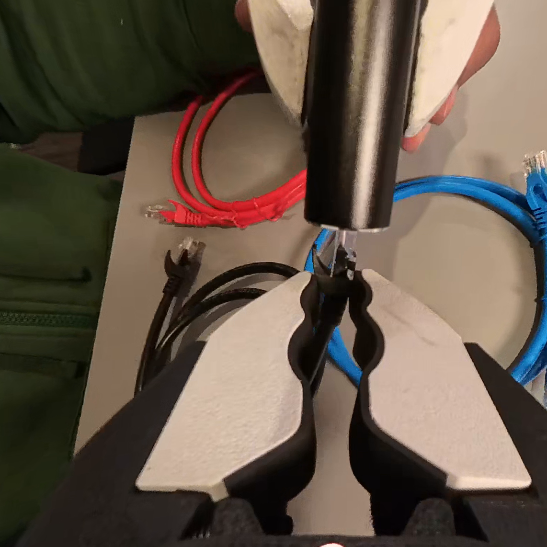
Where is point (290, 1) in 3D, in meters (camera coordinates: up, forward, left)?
(0.071, 0.108, -0.006)

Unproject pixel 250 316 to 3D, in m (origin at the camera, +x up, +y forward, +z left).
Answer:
(-0.012, 0.106, 0.005)

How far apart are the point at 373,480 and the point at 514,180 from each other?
205mm

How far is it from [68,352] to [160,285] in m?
0.098

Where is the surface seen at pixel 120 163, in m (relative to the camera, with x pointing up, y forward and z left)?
(0.126, 0.507, 0.170)

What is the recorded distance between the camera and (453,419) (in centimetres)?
6.8

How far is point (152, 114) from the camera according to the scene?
1.124ft

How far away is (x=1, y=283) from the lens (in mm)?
309

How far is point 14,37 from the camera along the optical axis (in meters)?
0.333

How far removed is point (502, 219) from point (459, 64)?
0.128 meters

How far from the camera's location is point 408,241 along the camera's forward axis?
0.715 feet

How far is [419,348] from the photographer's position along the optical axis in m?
0.086

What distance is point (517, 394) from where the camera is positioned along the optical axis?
0.231 feet

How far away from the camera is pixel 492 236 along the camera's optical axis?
7.84 inches

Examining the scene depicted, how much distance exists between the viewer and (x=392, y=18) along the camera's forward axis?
0.268 ft
